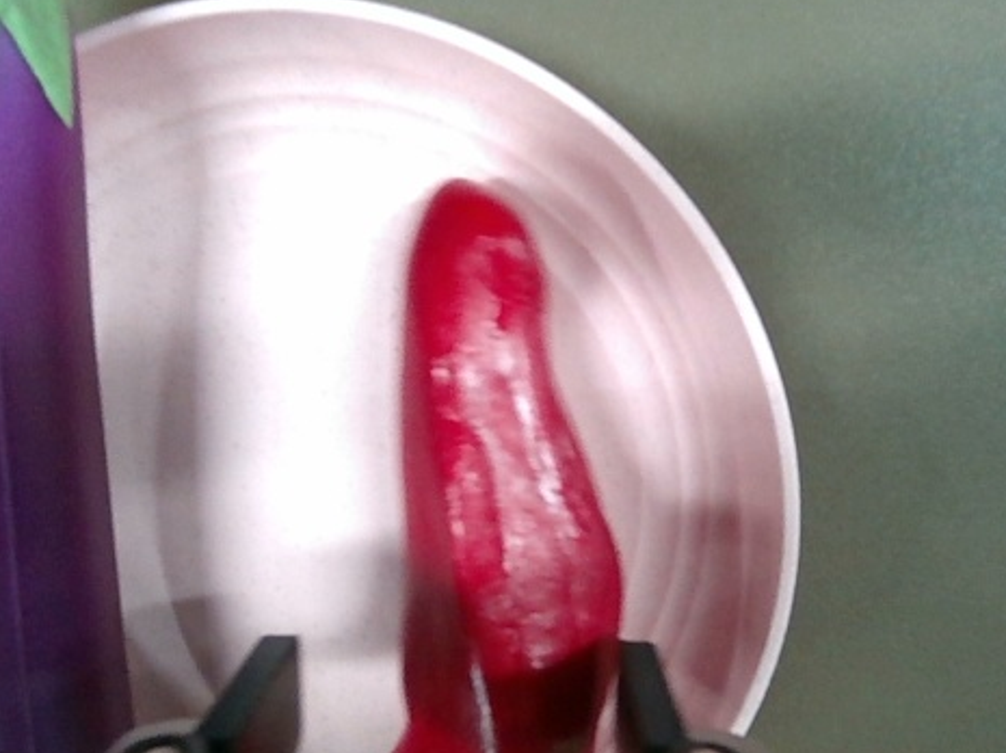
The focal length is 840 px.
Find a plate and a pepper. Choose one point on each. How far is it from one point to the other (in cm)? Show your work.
Plate: at (273, 137), depth ≈ 17.3 cm
Pepper: at (513, 570), depth ≈ 14.6 cm
Offset across the image ≈ 9.7 cm
Depth offset = 17.3 - 14.6 = 2.7 cm
Straight-line distance = sqrt(offset across the image^2 + depth offset^2) = sqrt(9.7^2 + 2.7^2) = 10.1 cm
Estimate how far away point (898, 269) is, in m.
0.18
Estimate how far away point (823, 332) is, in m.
0.18
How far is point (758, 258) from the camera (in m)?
0.18
